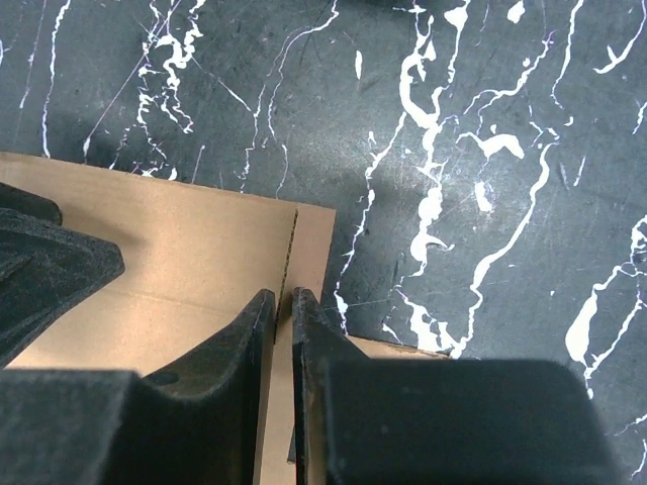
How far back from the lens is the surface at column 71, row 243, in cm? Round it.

~13 cm

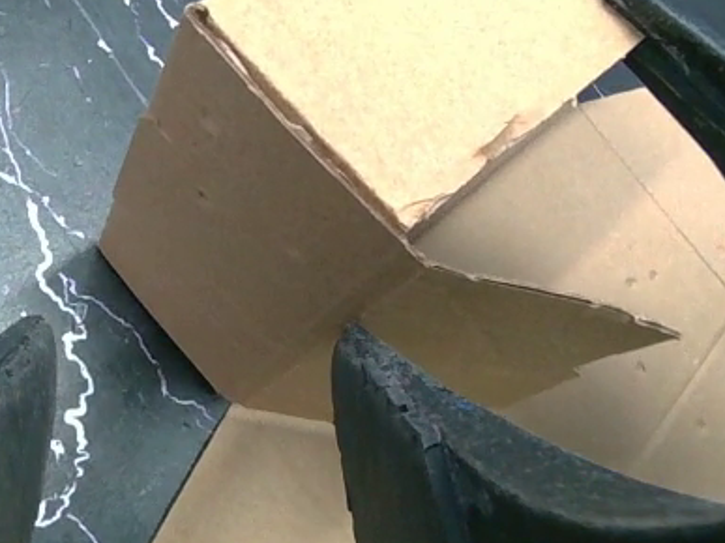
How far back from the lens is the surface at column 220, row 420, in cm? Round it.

~20 cm

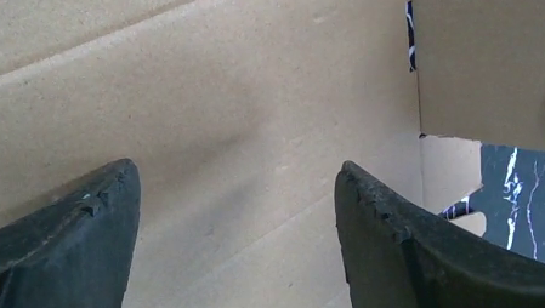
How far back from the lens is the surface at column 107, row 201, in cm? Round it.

~12 cm

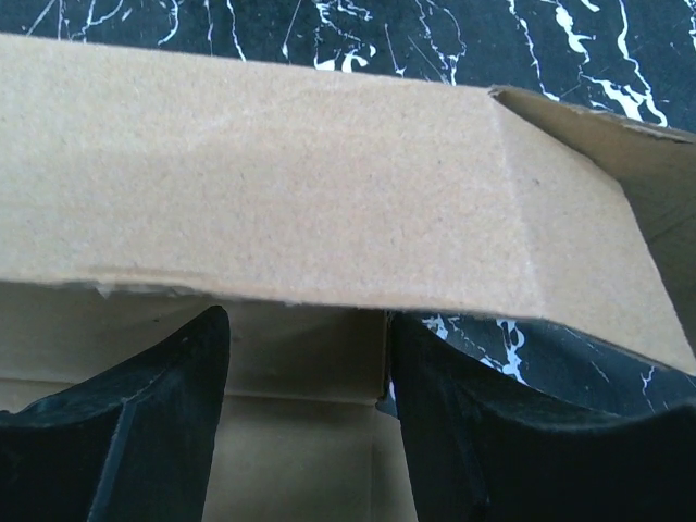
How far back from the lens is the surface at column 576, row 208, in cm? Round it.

~9 cm

